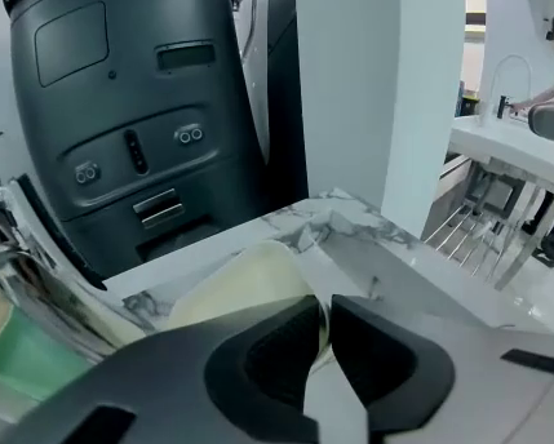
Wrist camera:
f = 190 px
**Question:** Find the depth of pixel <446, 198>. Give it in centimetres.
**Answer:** 91.8 cm

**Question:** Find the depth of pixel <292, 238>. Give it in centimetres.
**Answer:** 18.1 cm

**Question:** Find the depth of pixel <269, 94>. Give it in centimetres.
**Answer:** 61.1 cm

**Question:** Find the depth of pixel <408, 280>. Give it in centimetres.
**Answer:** 12.4 cm

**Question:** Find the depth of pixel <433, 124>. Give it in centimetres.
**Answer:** 22.5 cm

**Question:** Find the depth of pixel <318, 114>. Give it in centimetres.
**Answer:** 32.6 cm

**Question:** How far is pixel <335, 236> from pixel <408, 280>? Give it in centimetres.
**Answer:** 8.0 cm

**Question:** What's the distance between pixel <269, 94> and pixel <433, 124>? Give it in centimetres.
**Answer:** 56.4 cm

